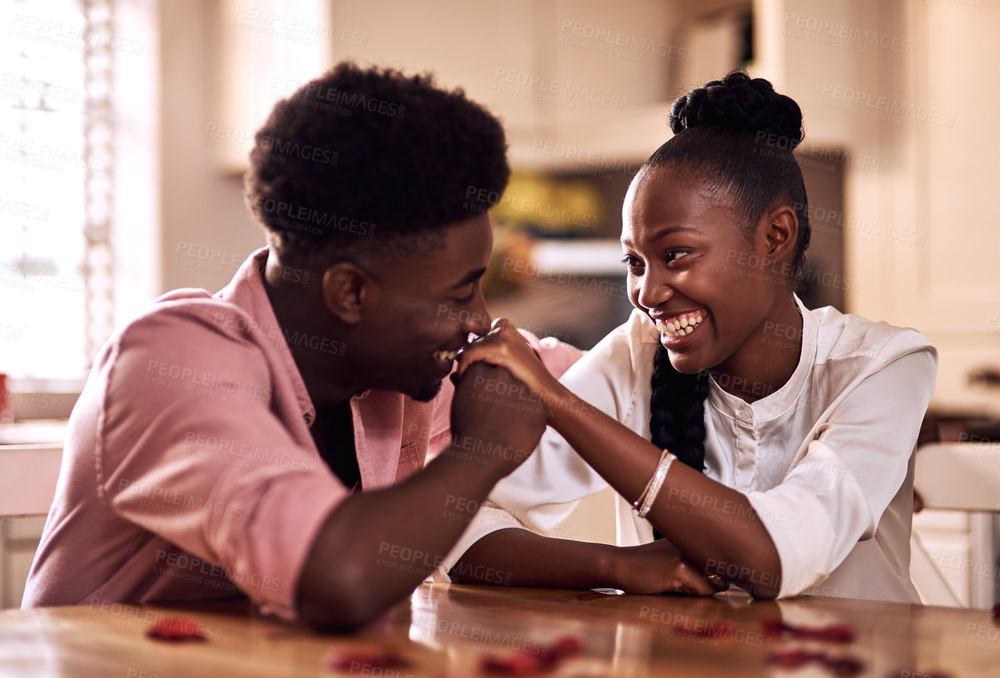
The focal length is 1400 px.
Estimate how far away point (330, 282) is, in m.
1.337
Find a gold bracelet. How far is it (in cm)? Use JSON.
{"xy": [657, 482], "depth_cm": 138.0}
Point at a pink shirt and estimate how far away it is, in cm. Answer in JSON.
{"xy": [214, 457], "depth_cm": 114.7}
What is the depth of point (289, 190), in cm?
132.3
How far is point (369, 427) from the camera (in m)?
1.526
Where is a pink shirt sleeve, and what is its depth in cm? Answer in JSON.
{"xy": [212, 454], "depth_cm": 114.9}
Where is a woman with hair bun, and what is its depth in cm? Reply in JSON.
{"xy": [727, 384], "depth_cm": 168.7}
